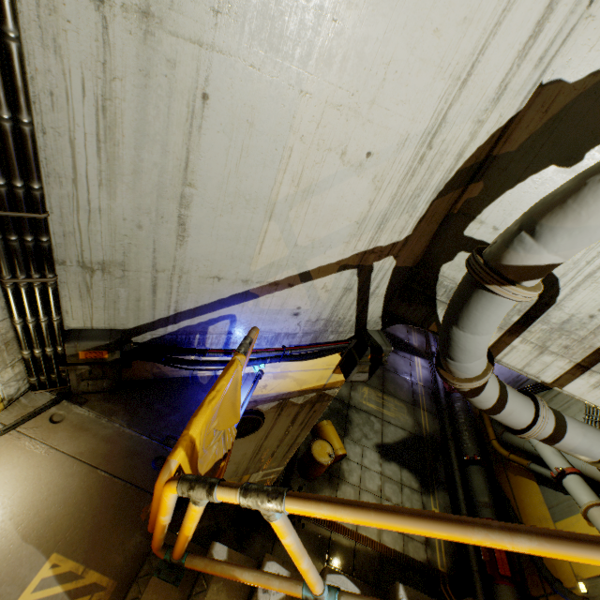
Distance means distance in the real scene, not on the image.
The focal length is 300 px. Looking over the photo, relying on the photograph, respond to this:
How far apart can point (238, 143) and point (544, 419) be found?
15.9 feet

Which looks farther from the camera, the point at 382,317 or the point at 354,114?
the point at 382,317

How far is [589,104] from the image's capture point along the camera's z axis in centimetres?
271

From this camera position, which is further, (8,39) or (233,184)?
(233,184)

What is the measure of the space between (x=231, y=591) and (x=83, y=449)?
1.84m

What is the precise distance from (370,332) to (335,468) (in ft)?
24.3

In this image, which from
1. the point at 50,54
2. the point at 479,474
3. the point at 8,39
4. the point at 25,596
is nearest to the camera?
the point at 8,39

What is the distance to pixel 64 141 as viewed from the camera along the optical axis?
1.90 meters

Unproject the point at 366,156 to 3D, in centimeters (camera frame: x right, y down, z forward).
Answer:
(58, -127, 264)

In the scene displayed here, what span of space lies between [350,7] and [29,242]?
2706mm

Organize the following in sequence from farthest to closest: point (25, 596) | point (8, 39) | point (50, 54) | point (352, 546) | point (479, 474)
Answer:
point (479, 474) > point (352, 546) > point (25, 596) > point (50, 54) > point (8, 39)

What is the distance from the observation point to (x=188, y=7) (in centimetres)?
169

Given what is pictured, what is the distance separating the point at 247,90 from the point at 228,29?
1.04 feet

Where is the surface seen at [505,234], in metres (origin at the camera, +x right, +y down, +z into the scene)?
(1.75, -0.55, 2.55)

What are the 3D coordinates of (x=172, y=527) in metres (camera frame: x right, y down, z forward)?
(-1.11, 1.99, 2.63)

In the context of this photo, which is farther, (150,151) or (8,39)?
(150,151)

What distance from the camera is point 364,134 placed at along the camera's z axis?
2.51 m

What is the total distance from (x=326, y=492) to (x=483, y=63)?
10.4m

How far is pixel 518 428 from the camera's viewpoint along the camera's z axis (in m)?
4.08

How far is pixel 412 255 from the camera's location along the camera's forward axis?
371 cm

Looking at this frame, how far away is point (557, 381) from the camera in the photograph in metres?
4.21

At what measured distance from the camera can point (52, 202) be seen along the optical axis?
2.11 metres

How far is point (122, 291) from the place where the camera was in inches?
108
